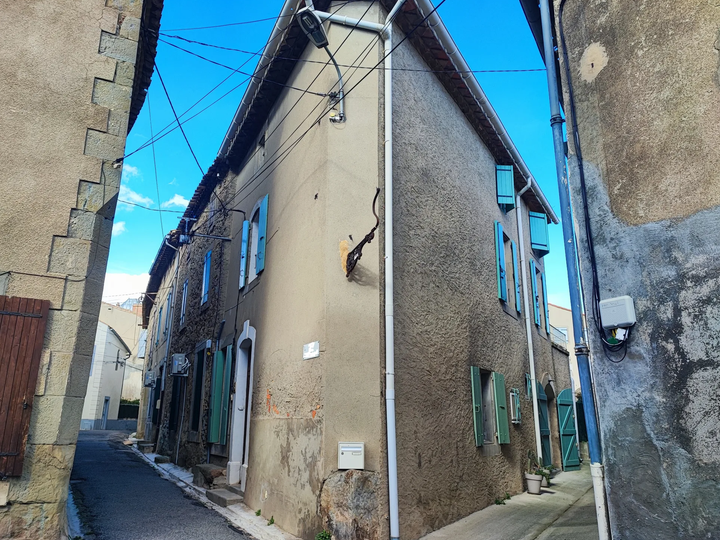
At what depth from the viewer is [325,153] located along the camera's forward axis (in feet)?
21.6

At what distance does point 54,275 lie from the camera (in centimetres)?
459

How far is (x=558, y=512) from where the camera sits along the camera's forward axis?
7.38m

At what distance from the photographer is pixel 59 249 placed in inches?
183

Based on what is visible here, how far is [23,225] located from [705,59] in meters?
5.41

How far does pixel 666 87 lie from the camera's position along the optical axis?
3681 mm

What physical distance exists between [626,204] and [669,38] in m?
1.21

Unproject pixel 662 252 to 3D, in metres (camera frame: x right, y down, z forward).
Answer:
(1.98, -0.12, 3.49)

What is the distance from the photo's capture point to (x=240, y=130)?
10.1 metres

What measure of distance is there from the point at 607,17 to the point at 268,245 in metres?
5.46

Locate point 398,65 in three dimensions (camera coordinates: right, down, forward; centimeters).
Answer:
(53, -283, 730)

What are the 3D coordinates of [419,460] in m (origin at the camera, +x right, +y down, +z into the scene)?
(0.68, 2.19, 6.12)

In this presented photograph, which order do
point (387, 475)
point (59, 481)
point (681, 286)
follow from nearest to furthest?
point (681, 286), point (59, 481), point (387, 475)

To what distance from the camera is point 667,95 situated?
3.67m

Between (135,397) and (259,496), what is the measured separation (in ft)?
108

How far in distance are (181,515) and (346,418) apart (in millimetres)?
2684

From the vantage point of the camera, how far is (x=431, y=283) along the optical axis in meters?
7.11

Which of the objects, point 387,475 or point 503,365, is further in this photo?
point 503,365

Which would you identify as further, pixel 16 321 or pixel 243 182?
pixel 243 182

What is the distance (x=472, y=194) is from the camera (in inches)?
360

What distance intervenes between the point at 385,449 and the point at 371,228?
2472 millimetres

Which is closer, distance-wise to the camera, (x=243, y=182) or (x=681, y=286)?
(x=681, y=286)

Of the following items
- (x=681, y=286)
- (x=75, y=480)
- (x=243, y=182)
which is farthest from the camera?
(x=243, y=182)
